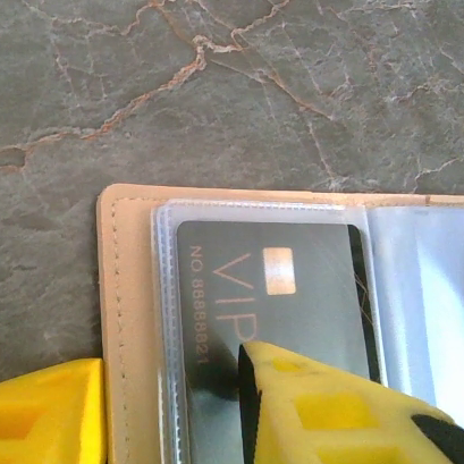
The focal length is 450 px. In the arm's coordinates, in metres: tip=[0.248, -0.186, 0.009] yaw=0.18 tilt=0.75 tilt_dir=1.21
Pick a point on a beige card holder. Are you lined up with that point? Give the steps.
Beige card holder: pixel (117, 327)
Where the gripper would land if lowered vertically: (176, 368)
Error right in the picture ≈ -0.012 m
Error up in the picture ≈ 0.008 m
Picture right, in the arm's axes = (cos(yaw), sin(yaw)) = (cos(0.18), sin(0.18)) = (0.984, 0.179)
Picture up, in the arm's axes = (-sin(yaw), cos(yaw)) = (-0.179, 0.984)
Move = error right × picture right + error up × picture up = -0.012 × (0.984, 0.179) + 0.008 × (-0.179, 0.984) = (-0.013, 0.006) m
Target = tip + move = (0.248, -0.186) + (-0.013, 0.006) = (0.235, -0.180) m
Distance to move = √((-0.013)² + 0.006²) = 0.014 m
Lined up (within 0.02 m)? 0.014 < 0.02, so yes
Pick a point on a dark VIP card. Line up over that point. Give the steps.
Dark VIP card: pixel (289, 305)
Where the gripper would land if lowered vertically: (176, 368)
Error right in the picture ≈ 0.028 m
Error up in the picture ≈ 0.012 m
Picture right, in the arm's axes = (cos(yaw), sin(yaw)) = (cos(0.18), sin(0.18)) = (0.984, 0.179)
Picture up, in the arm's axes = (-sin(yaw), cos(yaw)) = (-0.179, 0.984)
Move = error right × picture right + error up × picture up = 0.028 × (0.984, 0.179) + 0.012 × (-0.179, 0.984) = (0.025, 0.017) m
Target = tip + move = (0.248, -0.186) + (0.025, 0.017) = (0.273, -0.169) m
Distance to move = √(0.025² + 0.017²) = 0.030 m
Lined up before moving (within 0.02 m)? 0.030 ≥ 0.02, so no
